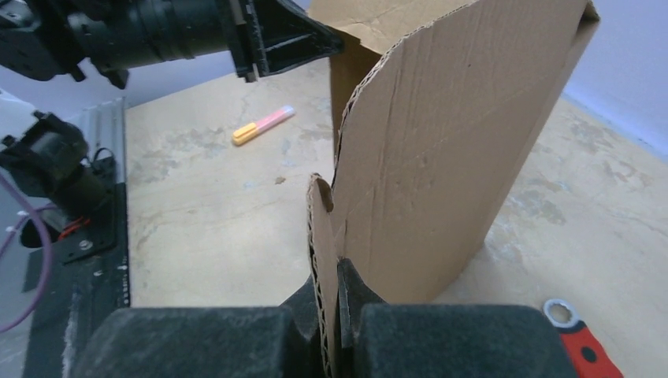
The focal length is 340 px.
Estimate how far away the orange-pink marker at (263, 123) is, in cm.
60.5
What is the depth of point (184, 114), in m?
0.655
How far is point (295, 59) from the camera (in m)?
0.313
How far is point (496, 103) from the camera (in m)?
0.186
